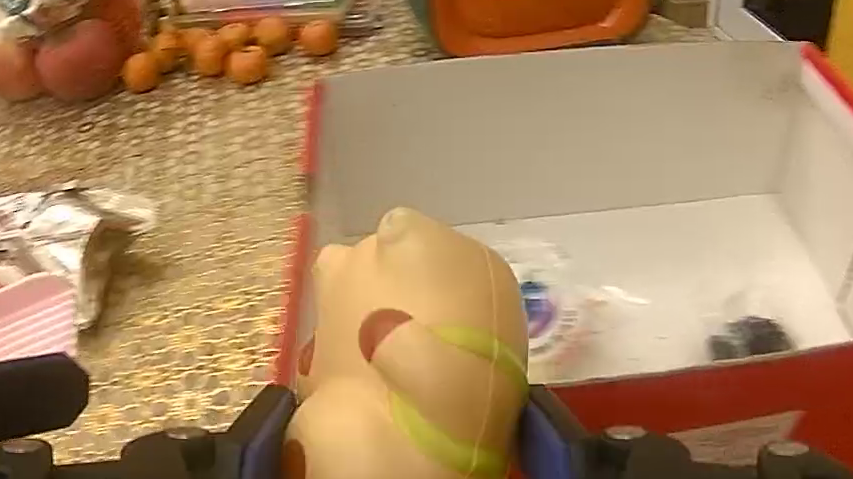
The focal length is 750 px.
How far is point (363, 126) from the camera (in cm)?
39.6
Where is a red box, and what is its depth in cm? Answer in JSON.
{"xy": [776, 414], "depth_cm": 23.3}
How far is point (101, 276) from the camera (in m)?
0.414
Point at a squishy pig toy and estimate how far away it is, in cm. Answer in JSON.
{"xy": [416, 384], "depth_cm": 11.7}
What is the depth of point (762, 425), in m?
0.237
